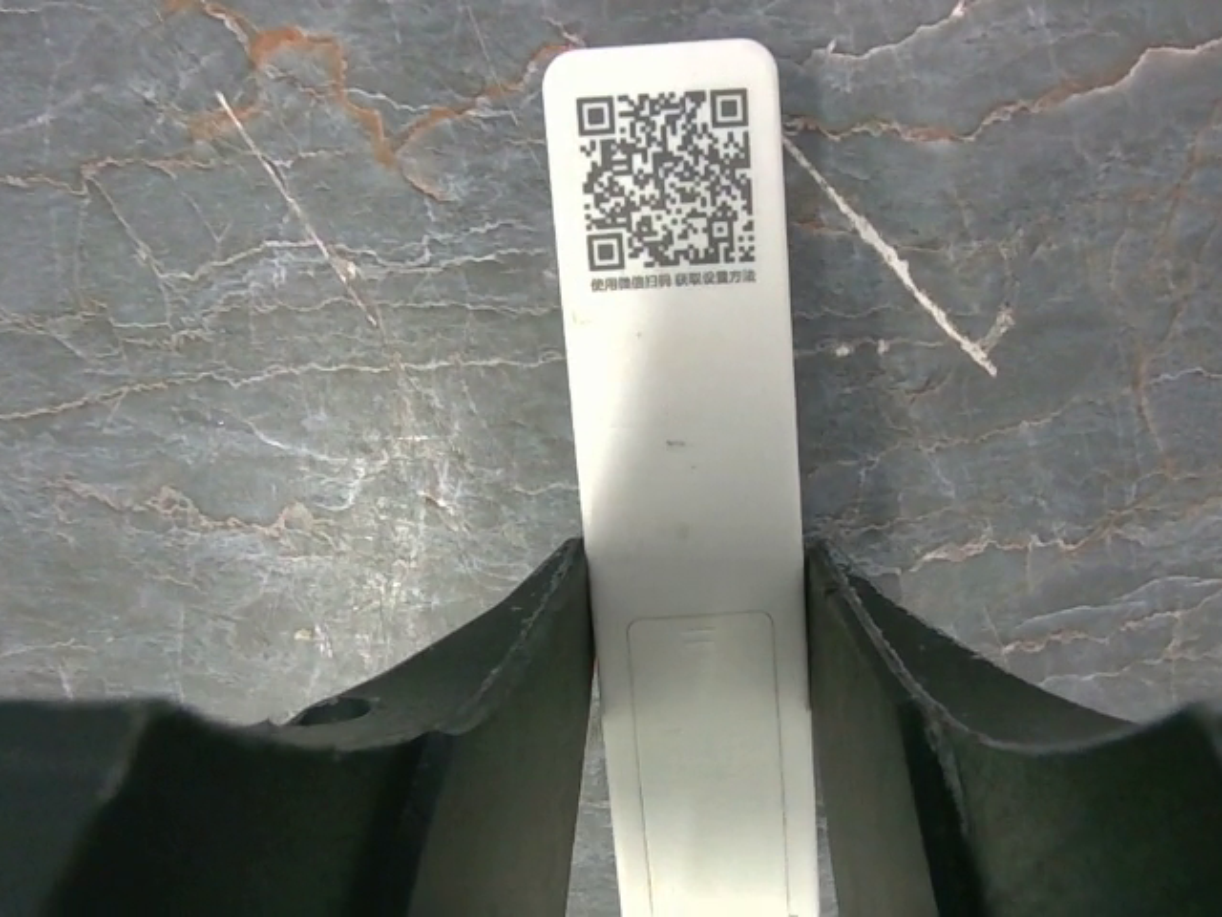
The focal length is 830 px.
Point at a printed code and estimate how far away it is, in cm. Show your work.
Position in the image: (665, 151)
Edge pixels: (662, 94), (672, 268)
Size in pixels = √((672 − 662)² + (268 − 94)²) = 174 px
True size ≈ 2.5 cm
Depth = focal length × true size ÷ size in pixels = 830 × 2.5 ÷ 174 = 11.9 cm
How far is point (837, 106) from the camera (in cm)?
14.2
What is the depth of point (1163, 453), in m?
0.15
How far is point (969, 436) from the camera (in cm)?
15.1
